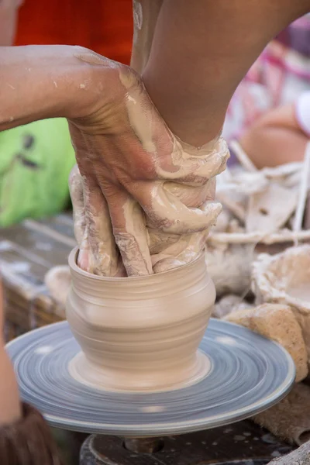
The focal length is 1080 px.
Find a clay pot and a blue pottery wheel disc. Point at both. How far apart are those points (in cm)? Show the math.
Clay pot: at (139, 327), depth ≈ 110.4 cm
Blue pottery wheel disc: at (158, 412), depth ≈ 108.4 cm
Difference in the image plane ≈ 8.6 cm
Depth difference = 110.4 - 108.4 = 2.0 cm
Total distance = √(difference in the image plane² + depth difference²) = √(8.6² + 2.0²) = 8.8 cm
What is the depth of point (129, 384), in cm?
113.8
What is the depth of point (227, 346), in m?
1.23
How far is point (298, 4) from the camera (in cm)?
97.5
